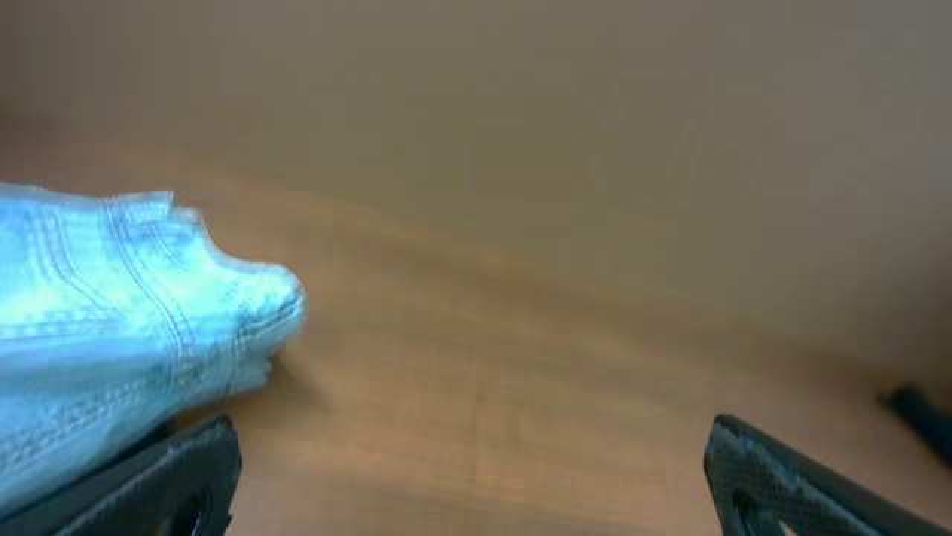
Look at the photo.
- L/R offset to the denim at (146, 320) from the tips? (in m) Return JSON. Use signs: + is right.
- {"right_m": -0.176}
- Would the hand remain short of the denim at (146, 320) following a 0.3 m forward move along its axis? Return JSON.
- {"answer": false}
